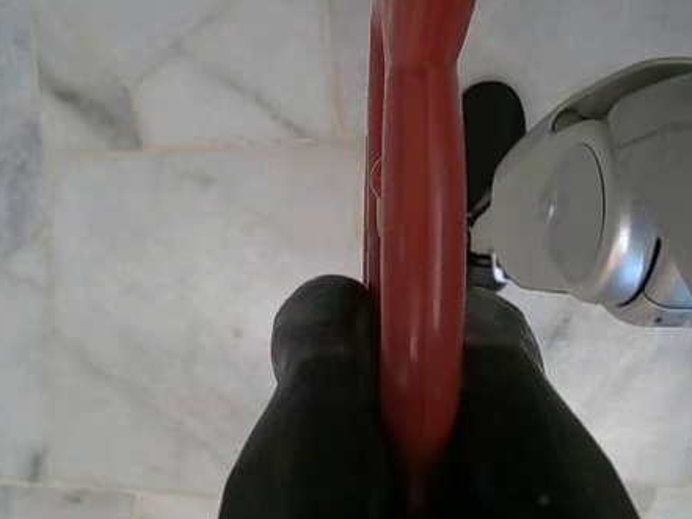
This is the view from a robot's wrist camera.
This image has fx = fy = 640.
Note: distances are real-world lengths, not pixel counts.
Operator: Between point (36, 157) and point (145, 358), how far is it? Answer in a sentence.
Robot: The estimated distance from point (36, 157) to point (145, 358) is 22.8 centimetres.
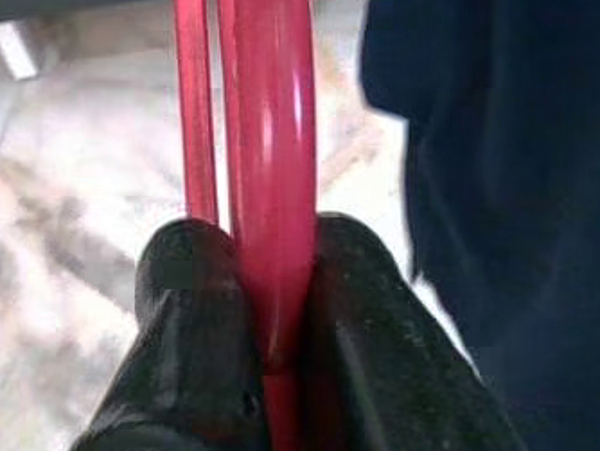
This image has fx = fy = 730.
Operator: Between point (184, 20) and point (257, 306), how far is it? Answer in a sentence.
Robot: The estimated distance from point (184, 20) to point (257, 306) is 6.6 centimetres.
